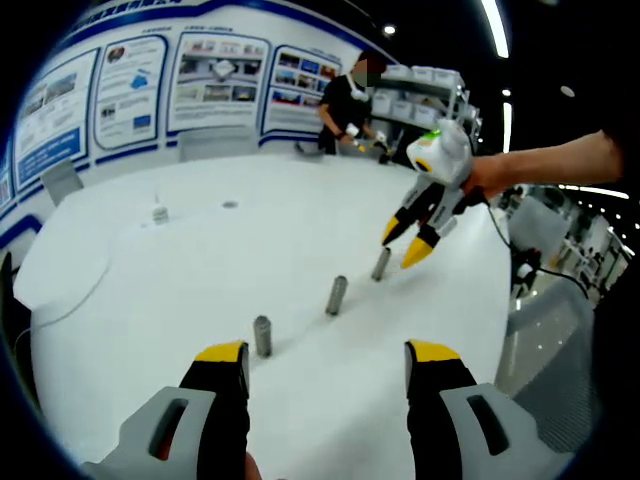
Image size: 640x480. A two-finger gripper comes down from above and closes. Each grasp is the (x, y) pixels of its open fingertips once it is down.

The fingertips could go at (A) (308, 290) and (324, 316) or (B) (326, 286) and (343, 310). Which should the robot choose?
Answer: B

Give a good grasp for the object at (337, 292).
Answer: [[321, 306], [348, 290]]

